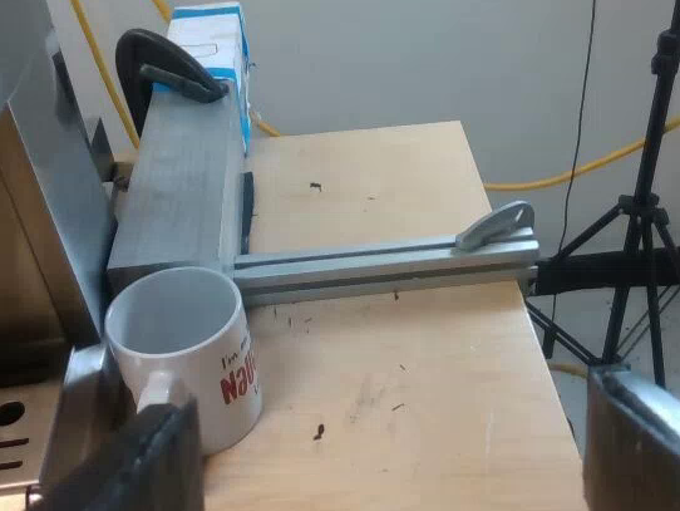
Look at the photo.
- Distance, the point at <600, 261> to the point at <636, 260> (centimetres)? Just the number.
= 21.9
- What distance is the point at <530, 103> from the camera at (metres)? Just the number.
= 1.387
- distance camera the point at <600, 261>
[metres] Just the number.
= 1.695
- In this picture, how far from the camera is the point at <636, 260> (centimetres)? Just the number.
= 147.6
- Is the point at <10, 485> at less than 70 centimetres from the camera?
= yep
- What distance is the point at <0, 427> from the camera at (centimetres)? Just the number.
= 45.7
